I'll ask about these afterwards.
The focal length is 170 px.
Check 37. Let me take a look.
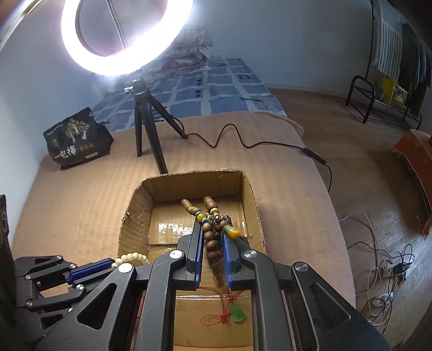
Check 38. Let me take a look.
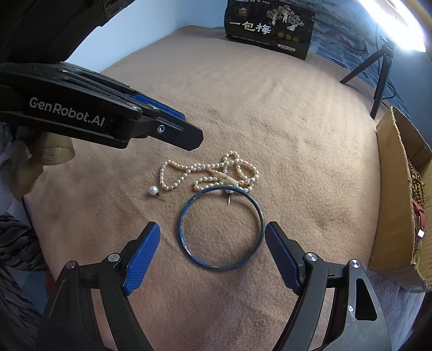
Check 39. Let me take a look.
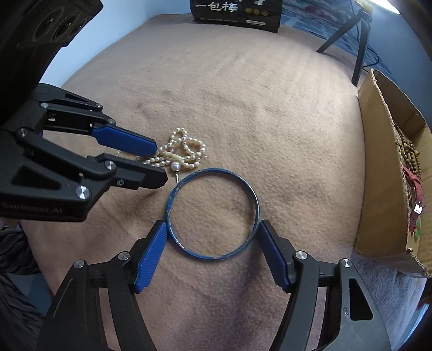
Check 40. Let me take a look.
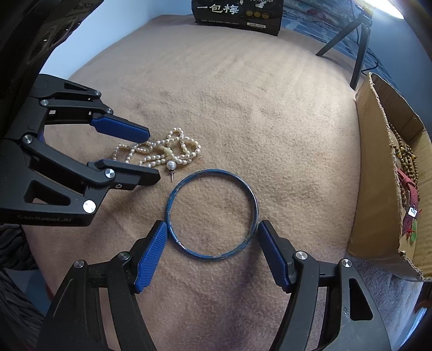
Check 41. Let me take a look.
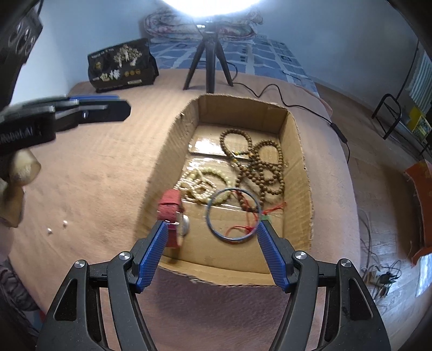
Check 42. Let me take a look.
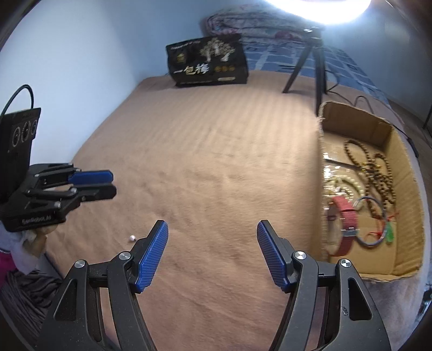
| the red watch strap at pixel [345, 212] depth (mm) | 116 |
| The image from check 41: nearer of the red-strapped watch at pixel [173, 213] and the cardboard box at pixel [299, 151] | red-strapped watch |
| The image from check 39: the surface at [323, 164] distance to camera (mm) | 128 |
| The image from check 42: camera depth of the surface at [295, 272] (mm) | 66 |
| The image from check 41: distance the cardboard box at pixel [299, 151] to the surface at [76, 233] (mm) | 365 |
